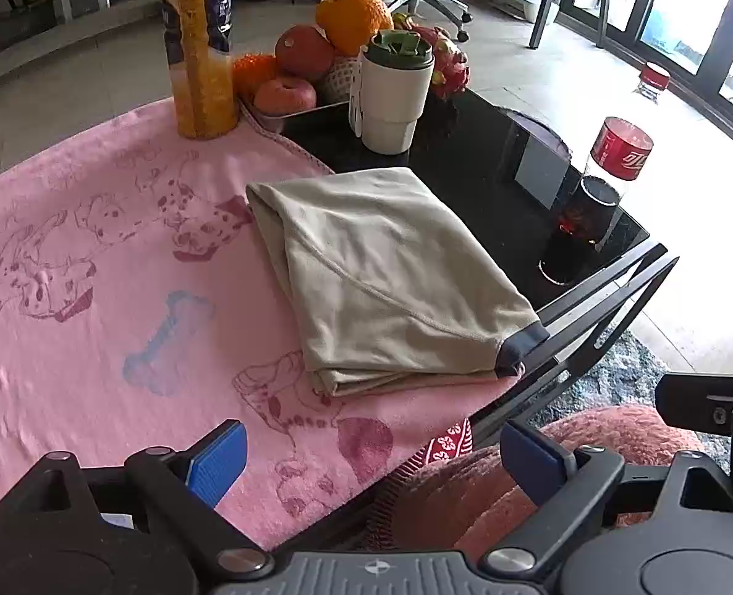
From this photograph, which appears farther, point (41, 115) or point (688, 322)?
point (41, 115)

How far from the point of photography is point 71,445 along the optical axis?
0.313m

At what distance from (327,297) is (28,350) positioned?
0.303m

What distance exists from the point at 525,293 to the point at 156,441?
374 millimetres

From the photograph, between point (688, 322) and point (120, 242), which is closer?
point (120, 242)

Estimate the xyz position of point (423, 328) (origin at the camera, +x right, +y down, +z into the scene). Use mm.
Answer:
(47, 25, 376)

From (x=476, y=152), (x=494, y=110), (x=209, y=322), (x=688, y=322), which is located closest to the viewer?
(x=209, y=322)

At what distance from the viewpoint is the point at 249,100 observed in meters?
0.581

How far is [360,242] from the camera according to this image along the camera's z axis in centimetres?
42.4

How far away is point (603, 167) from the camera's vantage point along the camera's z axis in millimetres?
423

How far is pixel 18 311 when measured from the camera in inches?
15.16

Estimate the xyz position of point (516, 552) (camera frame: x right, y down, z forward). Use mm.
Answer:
(23, 38, 59)

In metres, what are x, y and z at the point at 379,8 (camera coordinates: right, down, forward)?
(0.015, -0.388, 0.532)

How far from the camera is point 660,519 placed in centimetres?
6.1

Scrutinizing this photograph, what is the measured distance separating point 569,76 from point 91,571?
2207mm

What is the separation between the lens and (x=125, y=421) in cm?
33.3

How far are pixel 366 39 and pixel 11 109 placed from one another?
1779mm

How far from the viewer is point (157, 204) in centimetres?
49.0

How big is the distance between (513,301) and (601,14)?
2613 millimetres

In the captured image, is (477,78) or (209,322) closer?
(209,322)

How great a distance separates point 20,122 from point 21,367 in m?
1.591

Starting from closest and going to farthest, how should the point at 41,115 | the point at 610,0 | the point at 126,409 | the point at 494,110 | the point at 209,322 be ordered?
the point at 126,409
the point at 209,322
the point at 494,110
the point at 41,115
the point at 610,0

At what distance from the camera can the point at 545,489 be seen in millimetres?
99
